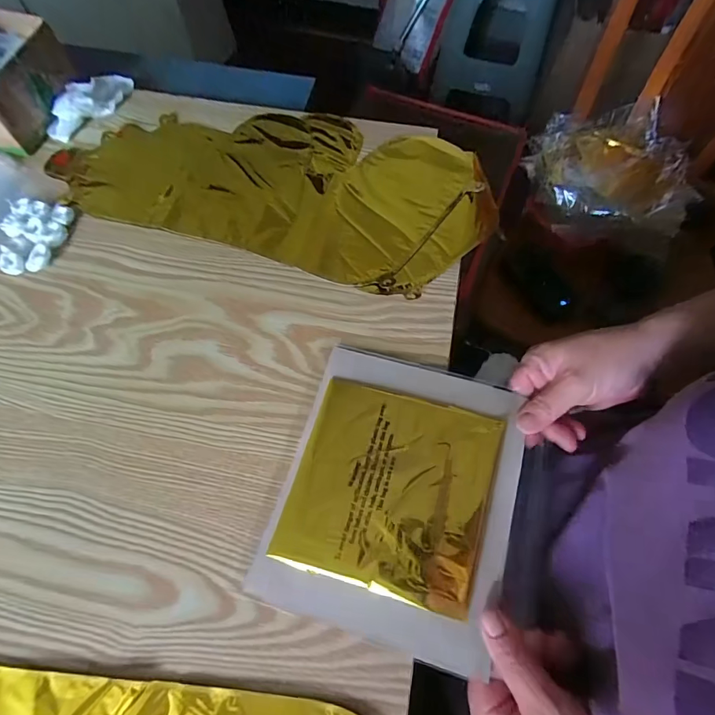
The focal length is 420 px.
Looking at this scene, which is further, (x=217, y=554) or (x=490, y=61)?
(x=490, y=61)

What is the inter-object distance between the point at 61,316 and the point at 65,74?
1.046ft

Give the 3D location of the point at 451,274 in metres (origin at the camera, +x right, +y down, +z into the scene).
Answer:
(0.090, -0.078, 0.402)

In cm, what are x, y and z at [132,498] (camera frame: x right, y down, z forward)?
(-16.7, 10.5, 31.5)

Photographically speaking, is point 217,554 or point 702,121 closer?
point 217,554

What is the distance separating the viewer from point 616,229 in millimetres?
739

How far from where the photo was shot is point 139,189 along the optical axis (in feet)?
1.457

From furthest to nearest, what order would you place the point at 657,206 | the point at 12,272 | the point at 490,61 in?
the point at 490,61
the point at 657,206
the point at 12,272

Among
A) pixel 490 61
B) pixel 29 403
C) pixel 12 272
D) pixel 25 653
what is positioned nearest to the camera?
pixel 25 653

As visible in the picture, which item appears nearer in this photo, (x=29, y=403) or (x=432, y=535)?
(x=432, y=535)

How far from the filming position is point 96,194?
0.445 meters

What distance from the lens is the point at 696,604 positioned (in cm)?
17.3

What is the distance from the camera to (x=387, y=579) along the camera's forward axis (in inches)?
10.81

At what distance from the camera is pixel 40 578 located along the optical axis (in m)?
0.292

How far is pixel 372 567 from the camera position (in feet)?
0.913

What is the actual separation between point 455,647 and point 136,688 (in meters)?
0.200

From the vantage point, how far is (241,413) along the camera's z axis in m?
0.344

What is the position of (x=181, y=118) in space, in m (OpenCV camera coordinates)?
(-0.203, -0.276, 0.502)

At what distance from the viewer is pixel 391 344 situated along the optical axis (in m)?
0.370

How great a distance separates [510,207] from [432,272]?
0.373 meters

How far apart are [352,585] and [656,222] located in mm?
794

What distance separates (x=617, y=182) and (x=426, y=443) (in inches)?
28.26

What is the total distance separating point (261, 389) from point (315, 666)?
19.8cm
